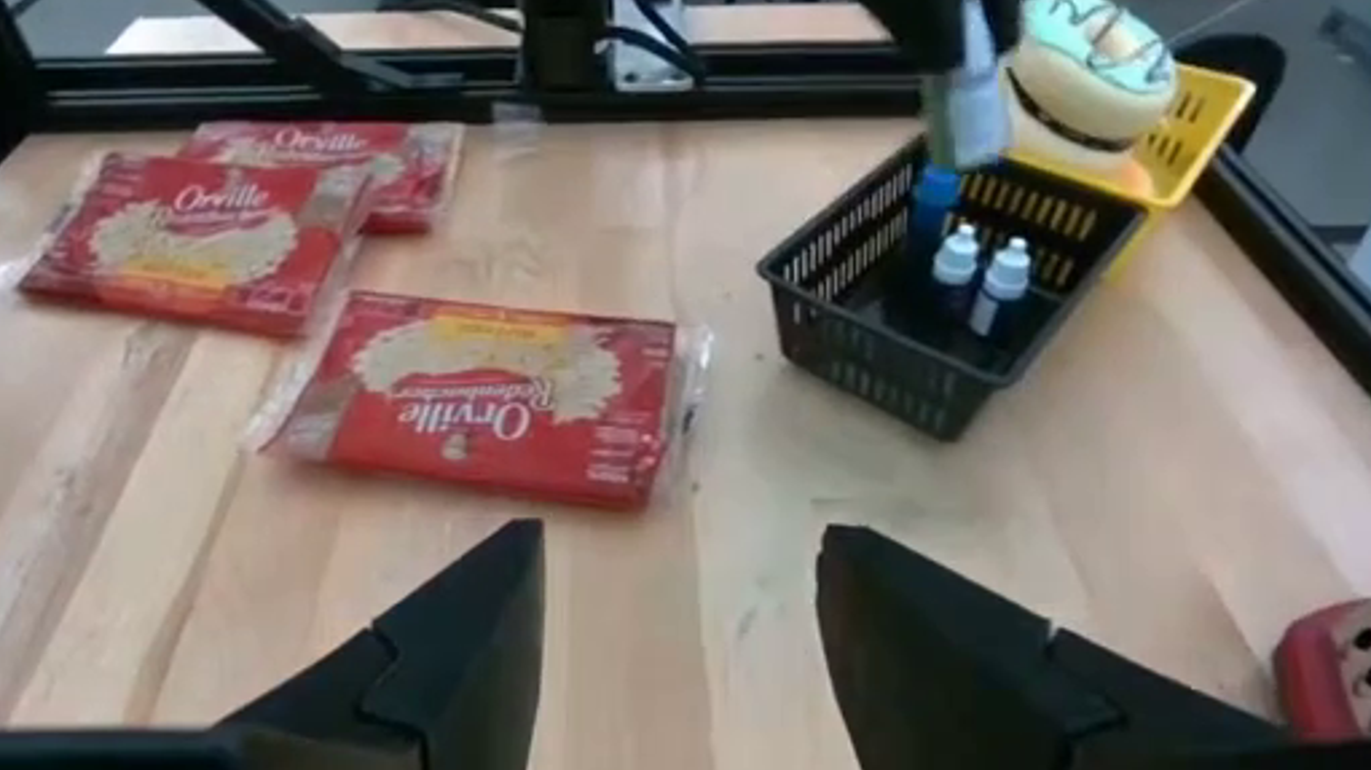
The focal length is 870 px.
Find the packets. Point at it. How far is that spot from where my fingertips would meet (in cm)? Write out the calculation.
Where the fingertips would meet: at (679, 555), depth: about 10.9 cm
Packets: at (492, 398), depth: about 36.1 cm
Ahead = object depth - fingertip depth = 36.1 - 10.9 = 25.2 cm
Right of the fingertips: about -5.3 cm
Down from the fingertips: about -2.2 cm
Distance = sqrt(ahead^2 + right^2 + down^2) = sqrt(25.2^2 + (-5.3)^2 + (-2.2)^2) = 25.8 cm
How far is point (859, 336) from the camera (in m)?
0.351
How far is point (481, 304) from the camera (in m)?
0.434
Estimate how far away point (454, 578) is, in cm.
8.6
